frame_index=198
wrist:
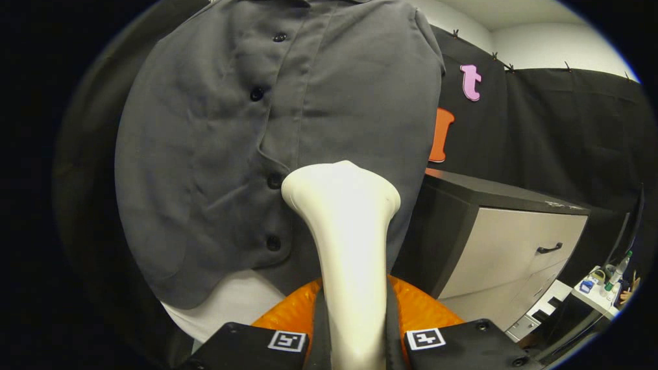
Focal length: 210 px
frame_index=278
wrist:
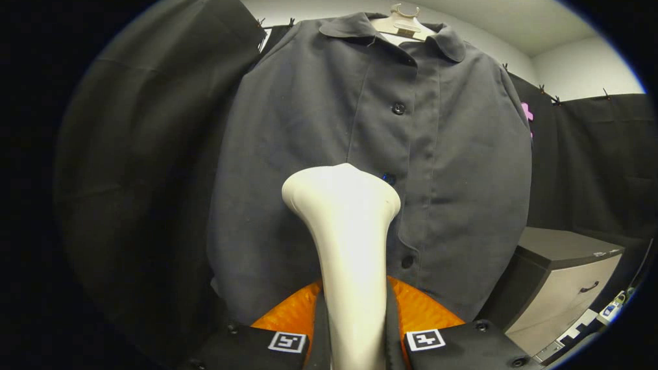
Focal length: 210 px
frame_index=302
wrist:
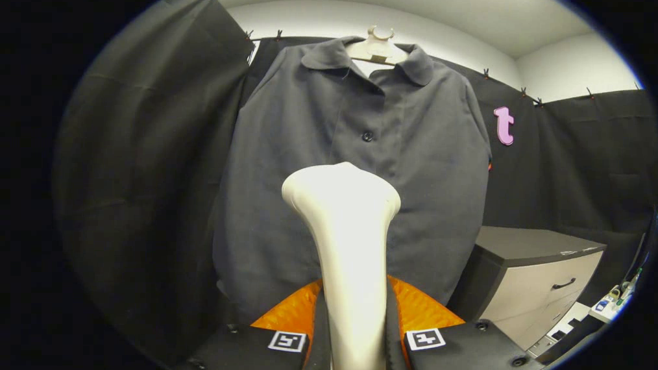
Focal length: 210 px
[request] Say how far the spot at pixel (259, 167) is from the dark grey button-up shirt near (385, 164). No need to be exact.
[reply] 19 cm.
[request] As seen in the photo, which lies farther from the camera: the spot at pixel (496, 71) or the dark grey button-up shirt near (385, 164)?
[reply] The spot at pixel (496, 71).
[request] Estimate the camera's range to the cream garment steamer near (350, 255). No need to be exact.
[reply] 11 cm.
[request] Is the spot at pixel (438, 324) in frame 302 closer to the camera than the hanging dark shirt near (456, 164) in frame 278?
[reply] Yes.
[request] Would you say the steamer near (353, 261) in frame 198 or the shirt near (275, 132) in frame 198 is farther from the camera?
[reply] The shirt.
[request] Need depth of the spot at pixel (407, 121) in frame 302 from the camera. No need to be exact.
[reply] 32 cm.
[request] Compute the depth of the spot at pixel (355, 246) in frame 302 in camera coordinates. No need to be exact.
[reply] 12 cm.
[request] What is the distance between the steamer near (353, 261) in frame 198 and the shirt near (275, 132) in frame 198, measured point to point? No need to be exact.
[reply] 18 cm.
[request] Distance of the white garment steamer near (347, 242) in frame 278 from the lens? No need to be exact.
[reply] 12 cm.
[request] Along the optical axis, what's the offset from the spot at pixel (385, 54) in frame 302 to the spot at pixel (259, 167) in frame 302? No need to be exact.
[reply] -4 cm.
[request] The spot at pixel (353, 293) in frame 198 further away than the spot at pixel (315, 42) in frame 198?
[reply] No.
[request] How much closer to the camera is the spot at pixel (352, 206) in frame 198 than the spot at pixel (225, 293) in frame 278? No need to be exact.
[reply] 8 cm.
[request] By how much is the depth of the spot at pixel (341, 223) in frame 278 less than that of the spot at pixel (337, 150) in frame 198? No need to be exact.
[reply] 11 cm.
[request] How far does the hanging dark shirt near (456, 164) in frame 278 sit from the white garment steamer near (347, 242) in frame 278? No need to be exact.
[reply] 20 cm.
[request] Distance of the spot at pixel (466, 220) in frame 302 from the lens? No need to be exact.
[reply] 29 cm.
